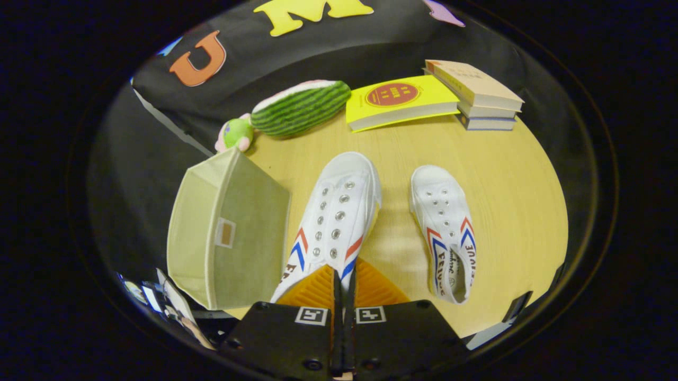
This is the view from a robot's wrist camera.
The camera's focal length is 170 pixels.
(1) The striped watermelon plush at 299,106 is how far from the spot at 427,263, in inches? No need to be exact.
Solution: 18 in
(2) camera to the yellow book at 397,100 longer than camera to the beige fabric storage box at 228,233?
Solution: yes
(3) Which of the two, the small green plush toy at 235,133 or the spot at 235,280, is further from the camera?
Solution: the small green plush toy at 235,133
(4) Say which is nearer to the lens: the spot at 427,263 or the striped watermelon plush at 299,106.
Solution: the spot at 427,263
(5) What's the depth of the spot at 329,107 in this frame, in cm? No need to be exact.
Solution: 39 cm
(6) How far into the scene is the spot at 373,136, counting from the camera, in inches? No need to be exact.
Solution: 15 in
